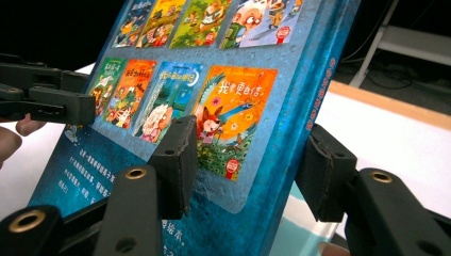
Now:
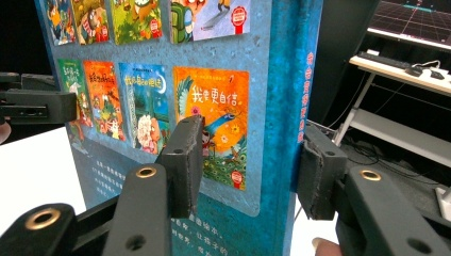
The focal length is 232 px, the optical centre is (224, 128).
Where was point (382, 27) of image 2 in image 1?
out of view
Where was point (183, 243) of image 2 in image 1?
hidden
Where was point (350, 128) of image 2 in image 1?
[378, 51]
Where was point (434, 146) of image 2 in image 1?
out of view
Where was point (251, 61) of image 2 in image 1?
moved
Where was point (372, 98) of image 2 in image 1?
[406, 11]
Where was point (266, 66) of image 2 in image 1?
moved
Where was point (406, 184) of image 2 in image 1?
[444, 103]
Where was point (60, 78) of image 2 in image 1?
moved
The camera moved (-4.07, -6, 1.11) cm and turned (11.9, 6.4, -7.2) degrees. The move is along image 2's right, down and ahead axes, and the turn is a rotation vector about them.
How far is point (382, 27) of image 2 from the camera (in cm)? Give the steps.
Same point in image 1: out of view, so can't triangulate
Depth ≈ 142.2 cm
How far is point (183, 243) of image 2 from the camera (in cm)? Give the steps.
Same point in image 1: hidden, so can't triangulate
Depth ≈ 14.9 cm
